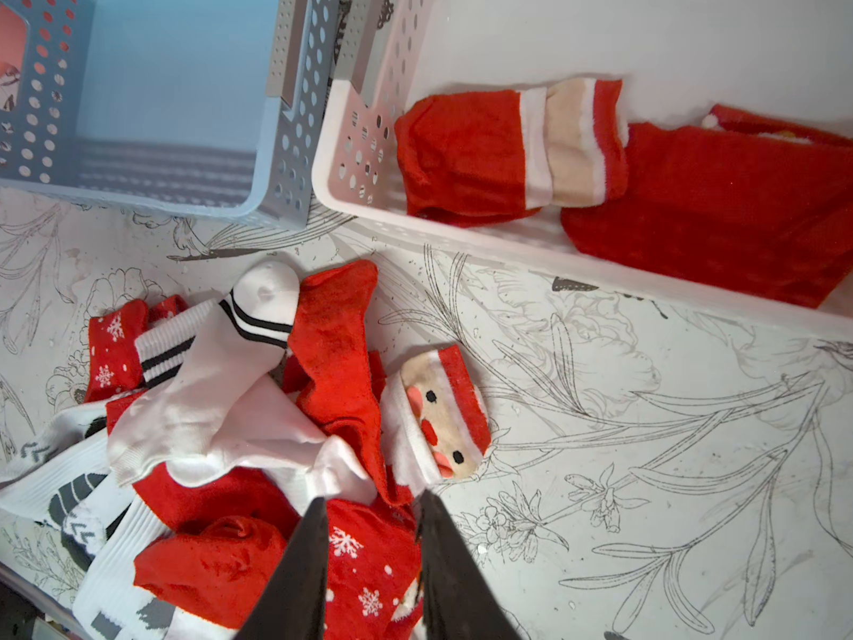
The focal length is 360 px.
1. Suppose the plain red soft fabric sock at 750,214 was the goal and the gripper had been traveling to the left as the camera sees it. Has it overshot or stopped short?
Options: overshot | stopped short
overshot
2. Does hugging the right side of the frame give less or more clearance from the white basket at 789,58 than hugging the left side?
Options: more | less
less
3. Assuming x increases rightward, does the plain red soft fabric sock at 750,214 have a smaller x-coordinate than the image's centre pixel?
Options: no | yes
no
